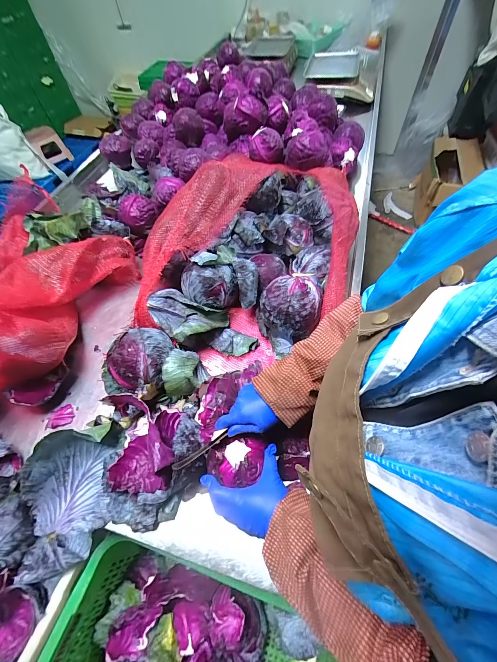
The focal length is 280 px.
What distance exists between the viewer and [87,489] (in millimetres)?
535

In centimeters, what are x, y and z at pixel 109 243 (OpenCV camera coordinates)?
(-37.3, -23.6, 76.3)

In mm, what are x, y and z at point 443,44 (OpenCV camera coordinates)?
(1196, -1760, 1744)

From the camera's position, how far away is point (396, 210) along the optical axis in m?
1.947

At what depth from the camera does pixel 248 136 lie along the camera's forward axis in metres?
0.911

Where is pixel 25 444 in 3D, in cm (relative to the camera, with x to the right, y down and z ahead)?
(-46.3, 23.6, 58.9)

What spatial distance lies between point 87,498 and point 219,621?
49.9 cm

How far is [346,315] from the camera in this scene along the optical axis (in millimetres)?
429

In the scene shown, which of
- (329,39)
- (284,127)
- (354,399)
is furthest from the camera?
(329,39)

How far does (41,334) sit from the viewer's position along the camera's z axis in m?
0.565

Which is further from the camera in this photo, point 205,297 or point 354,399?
point 205,297

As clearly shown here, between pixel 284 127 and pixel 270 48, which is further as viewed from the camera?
pixel 270 48

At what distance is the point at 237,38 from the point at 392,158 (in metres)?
1.246

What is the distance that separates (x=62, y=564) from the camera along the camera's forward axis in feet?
1.968

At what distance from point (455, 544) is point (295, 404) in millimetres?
264

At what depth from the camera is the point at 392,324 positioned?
259 millimetres

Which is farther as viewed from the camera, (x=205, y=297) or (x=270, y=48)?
(x=270, y=48)

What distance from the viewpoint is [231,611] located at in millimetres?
722

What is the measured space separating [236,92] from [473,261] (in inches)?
45.88

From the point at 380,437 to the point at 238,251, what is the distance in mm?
591

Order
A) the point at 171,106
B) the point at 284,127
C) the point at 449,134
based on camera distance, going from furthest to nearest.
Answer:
the point at 449,134, the point at 171,106, the point at 284,127

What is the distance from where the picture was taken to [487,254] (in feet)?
0.670

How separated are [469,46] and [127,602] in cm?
323.1
